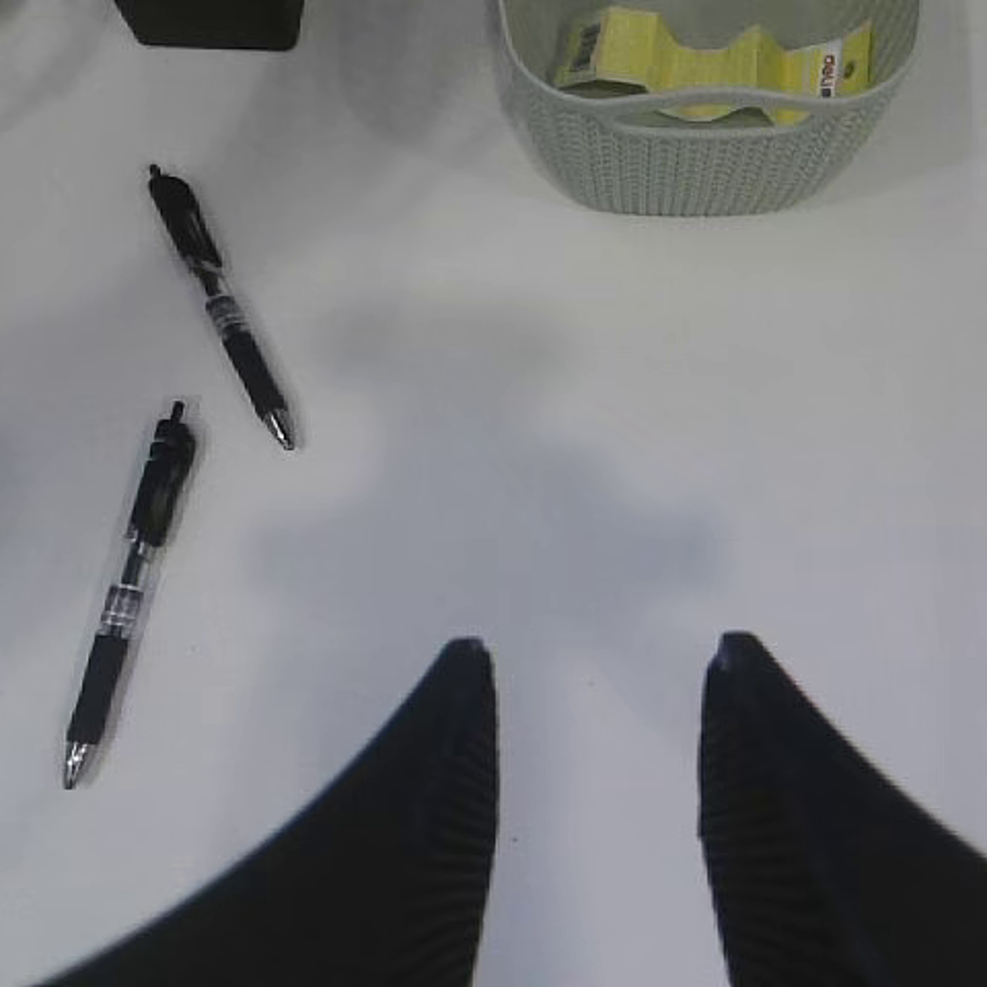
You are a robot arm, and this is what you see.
> Is the basket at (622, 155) on the gripper's line, within 2 in? Reply YES or NO.
YES
> Is the yellow waste paper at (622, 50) on the gripper's line, within 1 in? Reply YES or NO.
NO
> Give the horizontal offset in the image from the fingertips to the pen holder at (260, 31). In inches, please. Positive means right.
-5.5
> Quick one: in the hand's frame, is the pen holder at (260, 31) up or down from the tool line, and how far? In inches, please. Count up as positive.
2.2
> What's the remaining forward stroke to the basket? In inches, please.
11.4
